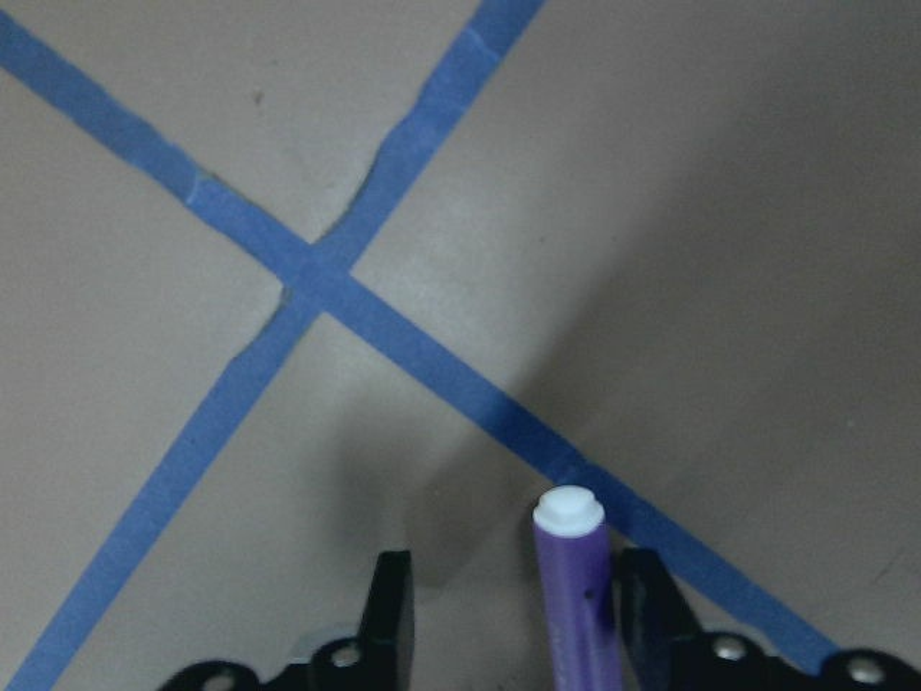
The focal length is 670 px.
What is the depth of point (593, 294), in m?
0.14
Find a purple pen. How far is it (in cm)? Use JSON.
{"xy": [570, 531], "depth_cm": 14.0}
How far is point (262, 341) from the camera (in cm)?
15.0
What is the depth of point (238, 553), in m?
0.16
